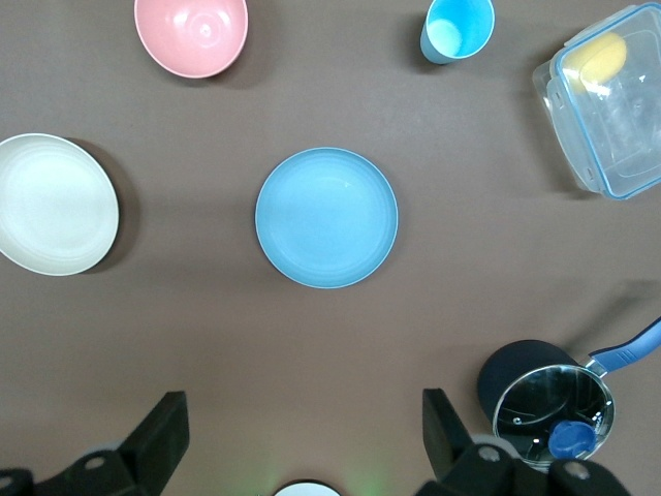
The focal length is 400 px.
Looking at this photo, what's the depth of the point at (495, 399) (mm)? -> Roughly 564 mm.
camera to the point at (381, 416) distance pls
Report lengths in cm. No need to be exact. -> The camera is 64 cm from the point at (381, 416).
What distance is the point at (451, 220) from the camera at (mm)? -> Somewhere near 576 mm.
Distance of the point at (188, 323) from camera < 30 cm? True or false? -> False
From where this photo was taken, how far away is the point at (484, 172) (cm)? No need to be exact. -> About 56 cm from the camera.
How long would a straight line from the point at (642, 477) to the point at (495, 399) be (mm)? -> About 347 mm apart.
